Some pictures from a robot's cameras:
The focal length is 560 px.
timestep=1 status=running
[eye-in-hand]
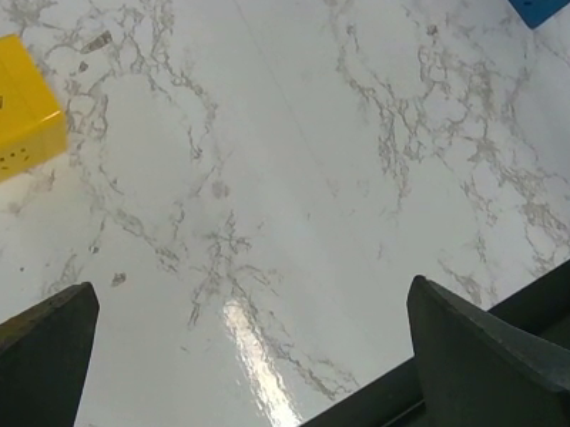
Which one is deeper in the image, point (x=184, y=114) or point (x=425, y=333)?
Point (x=184, y=114).

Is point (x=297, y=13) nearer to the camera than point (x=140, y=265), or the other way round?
Point (x=140, y=265).

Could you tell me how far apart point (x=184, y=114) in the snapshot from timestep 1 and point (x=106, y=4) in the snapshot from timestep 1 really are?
98 millimeters.

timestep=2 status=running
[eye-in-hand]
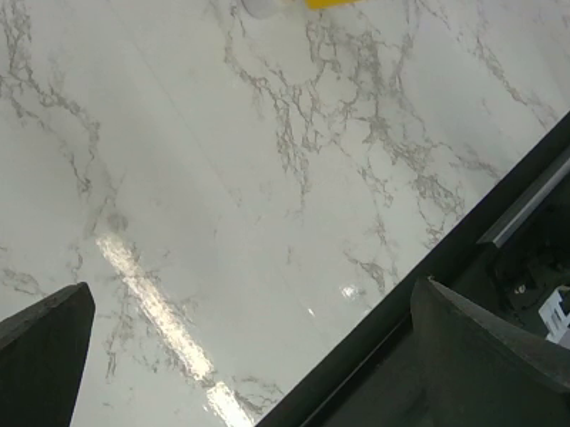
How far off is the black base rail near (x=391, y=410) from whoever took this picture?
437 millimeters.

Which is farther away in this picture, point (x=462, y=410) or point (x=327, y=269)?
Point (x=327, y=269).

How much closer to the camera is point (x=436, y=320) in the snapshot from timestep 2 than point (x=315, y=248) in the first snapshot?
274 millimeters.

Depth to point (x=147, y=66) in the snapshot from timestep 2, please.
371 millimeters.

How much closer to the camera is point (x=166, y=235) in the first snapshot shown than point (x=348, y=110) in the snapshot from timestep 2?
89 millimeters.

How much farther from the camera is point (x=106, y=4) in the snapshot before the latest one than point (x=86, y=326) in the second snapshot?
253 millimeters.

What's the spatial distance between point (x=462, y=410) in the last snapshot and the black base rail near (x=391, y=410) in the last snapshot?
346 millimeters.

